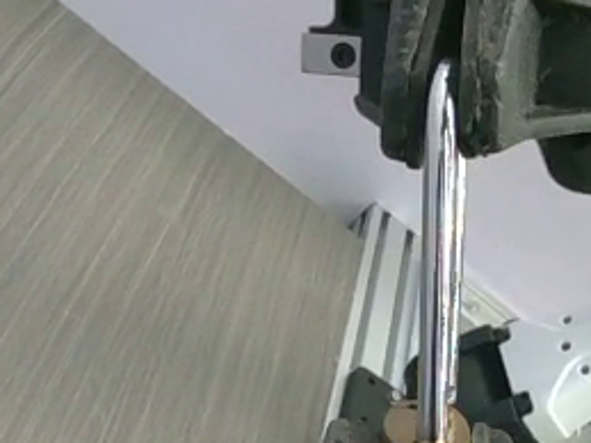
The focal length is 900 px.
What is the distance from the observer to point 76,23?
72.2 cm

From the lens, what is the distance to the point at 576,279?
849 mm

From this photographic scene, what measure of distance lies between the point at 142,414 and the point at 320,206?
35.1 centimetres

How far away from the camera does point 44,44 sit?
26.86 inches

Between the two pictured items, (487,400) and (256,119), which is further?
(256,119)

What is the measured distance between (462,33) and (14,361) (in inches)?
16.21

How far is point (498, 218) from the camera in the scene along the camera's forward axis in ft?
2.709

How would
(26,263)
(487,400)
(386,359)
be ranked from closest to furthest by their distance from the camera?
(487,400) → (26,263) → (386,359)

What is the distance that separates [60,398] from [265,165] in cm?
31.9

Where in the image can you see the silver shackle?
(441, 270)

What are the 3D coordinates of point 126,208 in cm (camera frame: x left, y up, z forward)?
(10.9, 0.6, 62.8)

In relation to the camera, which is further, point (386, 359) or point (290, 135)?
point (290, 135)

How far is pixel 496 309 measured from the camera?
85.5cm

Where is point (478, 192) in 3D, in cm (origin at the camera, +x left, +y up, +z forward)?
(-16.7, 2.6, 81.3)

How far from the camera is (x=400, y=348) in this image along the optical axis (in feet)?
2.370

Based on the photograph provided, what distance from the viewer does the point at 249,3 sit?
0.735 metres

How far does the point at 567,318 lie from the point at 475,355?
0.057m

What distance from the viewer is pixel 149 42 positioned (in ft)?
2.511
